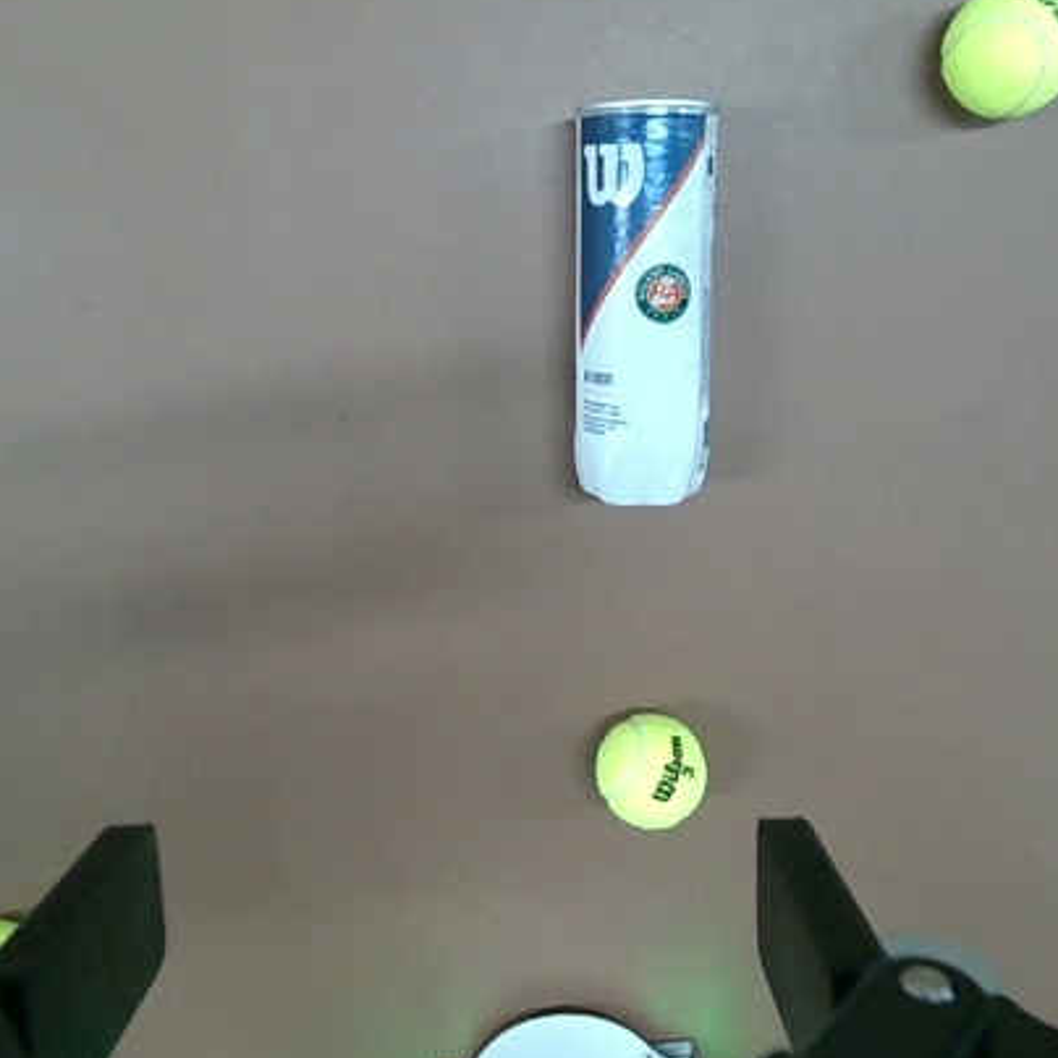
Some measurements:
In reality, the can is 70 millimetres wide.
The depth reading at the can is 503 millimetres.
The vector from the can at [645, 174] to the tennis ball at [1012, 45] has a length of 196 millimetres.
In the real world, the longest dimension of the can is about 208 millimetres.
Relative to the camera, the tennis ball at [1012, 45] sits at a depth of 505 millimetres.
